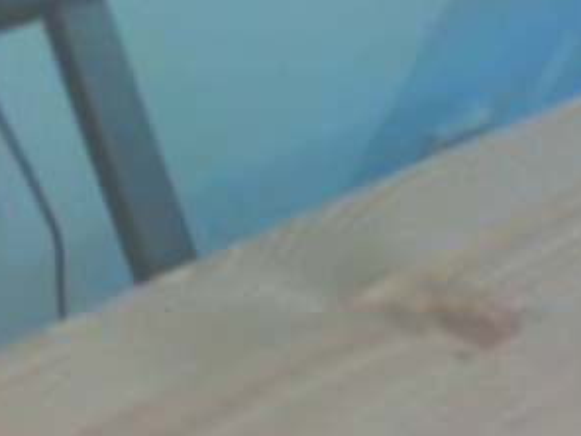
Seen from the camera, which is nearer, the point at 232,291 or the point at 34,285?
the point at 232,291

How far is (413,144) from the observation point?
3.643ft

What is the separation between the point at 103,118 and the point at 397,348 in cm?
15.4

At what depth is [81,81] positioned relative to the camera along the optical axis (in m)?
0.490

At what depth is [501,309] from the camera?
46.4cm

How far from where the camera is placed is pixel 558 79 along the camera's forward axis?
1.216m

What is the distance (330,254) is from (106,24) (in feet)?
0.447

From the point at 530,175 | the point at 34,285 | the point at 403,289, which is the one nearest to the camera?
the point at 403,289

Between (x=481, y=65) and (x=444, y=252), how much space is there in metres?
0.649

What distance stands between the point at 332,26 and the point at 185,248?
1.455 feet

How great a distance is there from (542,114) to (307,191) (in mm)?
492

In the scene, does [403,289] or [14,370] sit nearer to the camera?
[14,370]

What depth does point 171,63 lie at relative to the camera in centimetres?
81.6

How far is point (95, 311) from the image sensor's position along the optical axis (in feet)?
1.386

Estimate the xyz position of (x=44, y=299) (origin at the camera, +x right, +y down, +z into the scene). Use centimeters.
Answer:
(-17.9, 6.0, 86.9)

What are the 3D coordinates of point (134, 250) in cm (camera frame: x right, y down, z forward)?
(-6.4, 1.4, 49.7)

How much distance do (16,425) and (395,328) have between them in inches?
5.60

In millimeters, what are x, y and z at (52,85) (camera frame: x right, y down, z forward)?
(-147, -82, 736)

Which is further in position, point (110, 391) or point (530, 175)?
point (530, 175)

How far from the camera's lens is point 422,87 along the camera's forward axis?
105.8cm

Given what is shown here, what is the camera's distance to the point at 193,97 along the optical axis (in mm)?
856

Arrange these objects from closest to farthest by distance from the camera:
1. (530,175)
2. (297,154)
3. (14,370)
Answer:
(14,370), (530,175), (297,154)

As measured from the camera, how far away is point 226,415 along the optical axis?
402mm
